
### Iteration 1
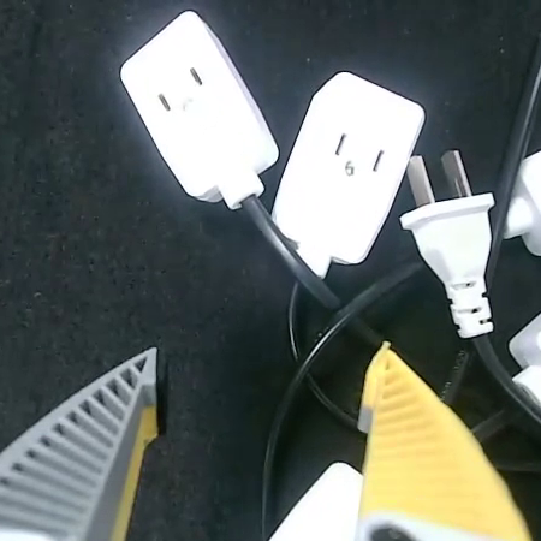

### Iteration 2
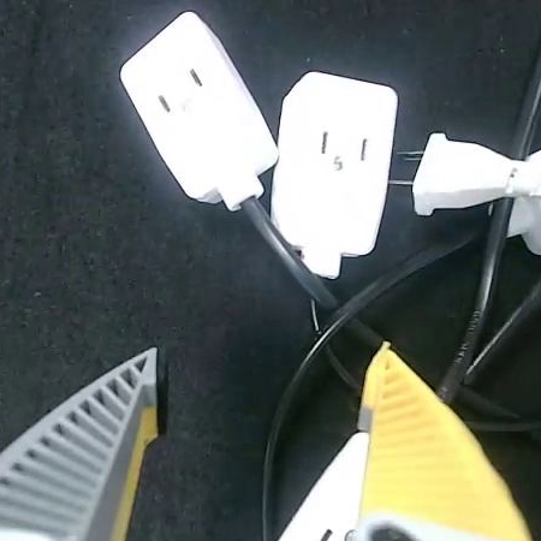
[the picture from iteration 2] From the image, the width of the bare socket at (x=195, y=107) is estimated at 1.2 in.
